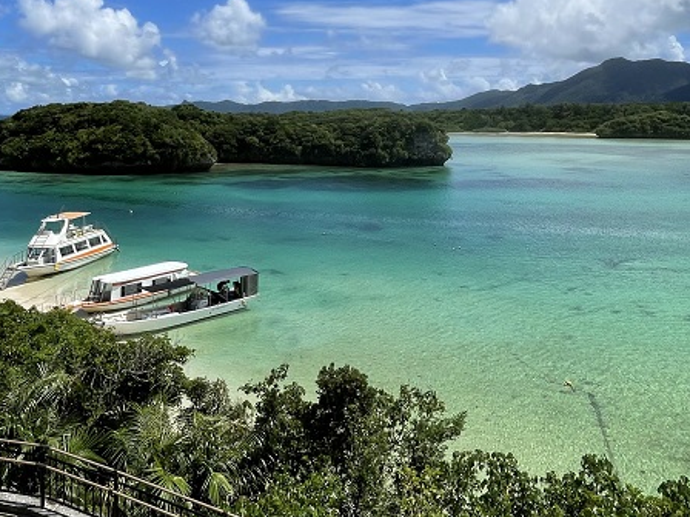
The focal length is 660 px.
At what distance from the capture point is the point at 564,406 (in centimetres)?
1604

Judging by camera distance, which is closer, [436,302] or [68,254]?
[436,302]

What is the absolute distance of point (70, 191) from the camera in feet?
181

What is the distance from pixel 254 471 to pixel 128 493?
74.6 inches

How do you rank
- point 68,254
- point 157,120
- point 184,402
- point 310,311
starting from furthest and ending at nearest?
1. point 157,120
2. point 68,254
3. point 310,311
4. point 184,402

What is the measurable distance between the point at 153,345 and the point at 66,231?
74.9 feet

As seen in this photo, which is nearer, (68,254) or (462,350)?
(462,350)

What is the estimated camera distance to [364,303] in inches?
966

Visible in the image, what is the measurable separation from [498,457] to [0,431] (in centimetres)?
664

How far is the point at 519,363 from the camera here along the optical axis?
1870 centimetres

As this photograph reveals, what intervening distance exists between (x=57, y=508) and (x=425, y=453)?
495 cm

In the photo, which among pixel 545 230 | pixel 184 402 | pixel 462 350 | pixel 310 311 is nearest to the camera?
pixel 184 402

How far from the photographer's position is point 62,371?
11.0m

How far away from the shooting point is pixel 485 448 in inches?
547

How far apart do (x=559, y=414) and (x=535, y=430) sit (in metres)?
1.11

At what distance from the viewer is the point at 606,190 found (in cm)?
5618

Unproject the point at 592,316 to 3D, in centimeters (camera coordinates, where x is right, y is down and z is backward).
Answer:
(849, 176, -2310)

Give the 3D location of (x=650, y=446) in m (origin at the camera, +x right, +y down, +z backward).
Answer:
(6.32, 3.71, -14.36)

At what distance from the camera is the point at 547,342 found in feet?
66.9

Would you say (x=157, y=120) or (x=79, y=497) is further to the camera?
(x=157, y=120)

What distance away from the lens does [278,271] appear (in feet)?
96.0

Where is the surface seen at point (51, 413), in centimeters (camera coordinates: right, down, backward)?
(-417, 208, -997)

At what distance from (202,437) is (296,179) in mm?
56759
